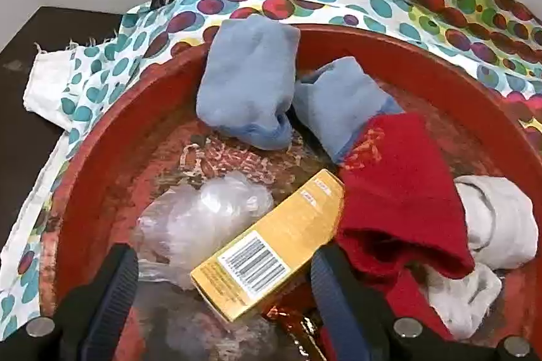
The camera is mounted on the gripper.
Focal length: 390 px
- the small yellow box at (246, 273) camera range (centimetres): 16.5
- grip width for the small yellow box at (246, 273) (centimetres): 3.0
